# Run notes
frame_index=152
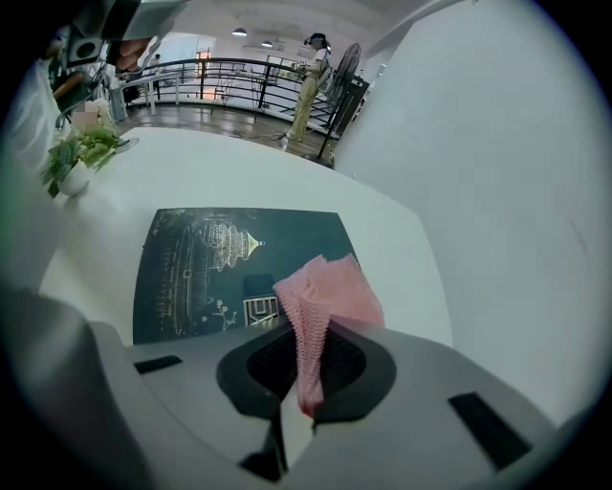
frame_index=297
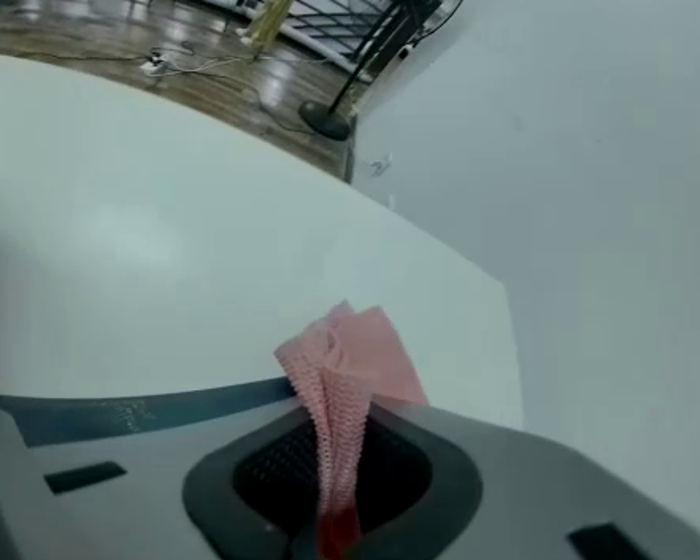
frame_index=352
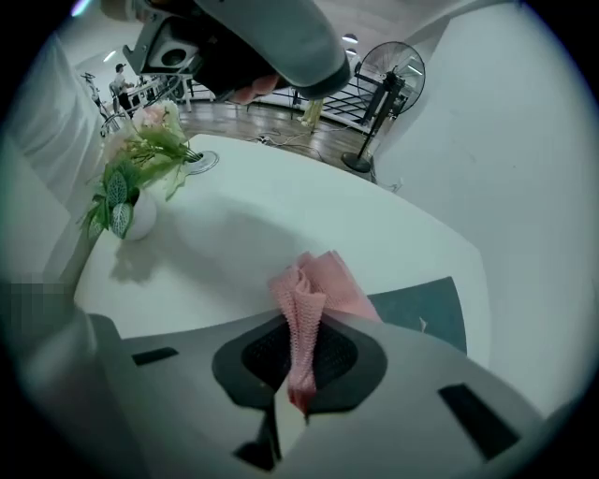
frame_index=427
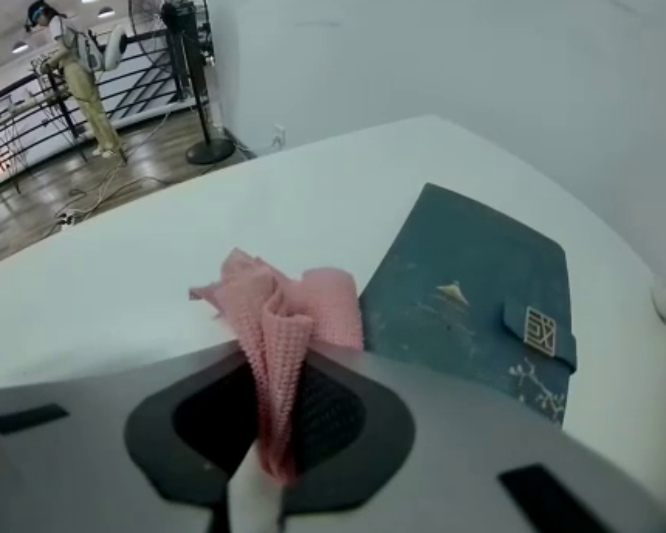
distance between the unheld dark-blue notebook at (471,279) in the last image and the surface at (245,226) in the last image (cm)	16.3
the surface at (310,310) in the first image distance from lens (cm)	8.9
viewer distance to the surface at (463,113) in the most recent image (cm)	43.0
